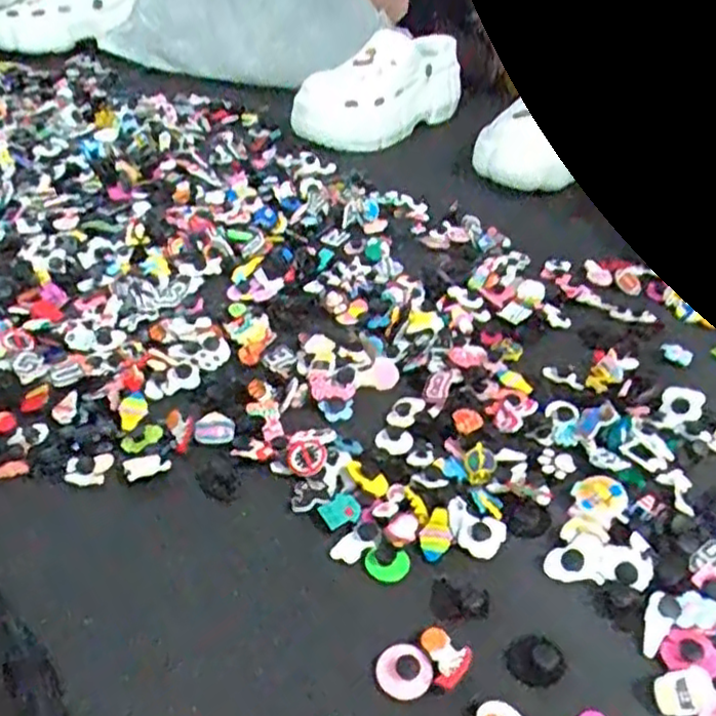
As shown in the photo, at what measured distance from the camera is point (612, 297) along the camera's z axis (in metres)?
0.626

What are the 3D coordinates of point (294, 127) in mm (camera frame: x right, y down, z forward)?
(-78, -285, 890)

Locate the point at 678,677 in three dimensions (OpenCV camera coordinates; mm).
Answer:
(151, 150, 338)

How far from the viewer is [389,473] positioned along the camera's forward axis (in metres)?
0.450

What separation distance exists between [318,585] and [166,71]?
94.0 centimetres

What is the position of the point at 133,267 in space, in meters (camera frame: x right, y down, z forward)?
(-0.194, -0.079, 0.623)

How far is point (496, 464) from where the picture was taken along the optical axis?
45.4cm

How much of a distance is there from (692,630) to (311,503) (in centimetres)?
21.4

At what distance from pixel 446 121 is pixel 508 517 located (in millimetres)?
699

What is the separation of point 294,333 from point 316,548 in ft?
0.669

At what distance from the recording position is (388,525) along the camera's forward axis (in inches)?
16.00

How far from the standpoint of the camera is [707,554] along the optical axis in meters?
0.398

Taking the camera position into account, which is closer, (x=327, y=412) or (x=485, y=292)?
(x=327, y=412)

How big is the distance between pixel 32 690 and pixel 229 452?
20.0cm

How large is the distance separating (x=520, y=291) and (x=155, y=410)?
321 mm

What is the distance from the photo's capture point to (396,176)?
2.665 ft

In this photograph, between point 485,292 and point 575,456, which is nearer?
point 575,456

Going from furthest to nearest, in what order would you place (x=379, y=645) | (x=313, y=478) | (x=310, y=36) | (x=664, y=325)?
(x=310, y=36) > (x=664, y=325) > (x=313, y=478) > (x=379, y=645)

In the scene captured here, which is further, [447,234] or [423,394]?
[447,234]

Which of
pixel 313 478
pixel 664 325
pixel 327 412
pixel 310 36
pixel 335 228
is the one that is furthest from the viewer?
pixel 310 36

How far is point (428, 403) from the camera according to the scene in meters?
0.501

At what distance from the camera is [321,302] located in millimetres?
596

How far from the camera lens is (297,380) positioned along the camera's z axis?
0.503 metres
